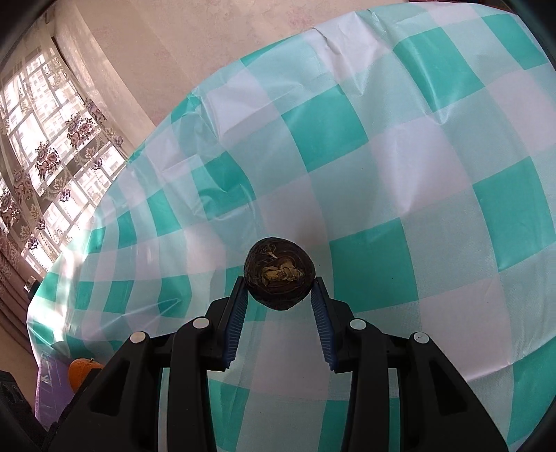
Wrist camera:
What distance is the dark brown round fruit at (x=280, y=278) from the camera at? 0.110 meters
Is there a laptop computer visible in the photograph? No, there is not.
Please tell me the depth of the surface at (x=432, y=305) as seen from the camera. 0.094 meters
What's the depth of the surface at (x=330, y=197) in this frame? 0.153 meters
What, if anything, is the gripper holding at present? The gripper is holding a dark brown, round object that resembles a fruit.
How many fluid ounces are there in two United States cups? There are 16 US fluid ounces in two United States cups.
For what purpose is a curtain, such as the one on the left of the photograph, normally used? Blocking light and providing privacy.
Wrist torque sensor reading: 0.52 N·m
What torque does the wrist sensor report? The wrist sensor reports a torque of 0.52 N·m.
